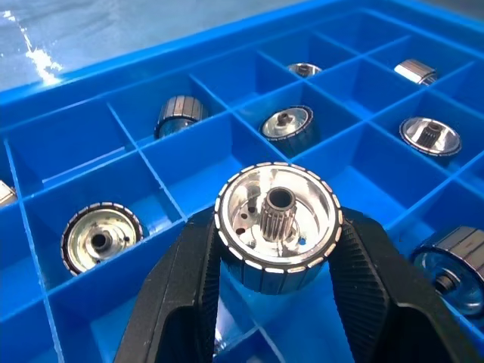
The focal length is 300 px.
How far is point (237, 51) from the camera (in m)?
0.209
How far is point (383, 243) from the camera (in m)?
0.072
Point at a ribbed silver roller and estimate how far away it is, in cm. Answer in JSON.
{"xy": [280, 215], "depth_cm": 8.0}
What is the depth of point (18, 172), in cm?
14.5
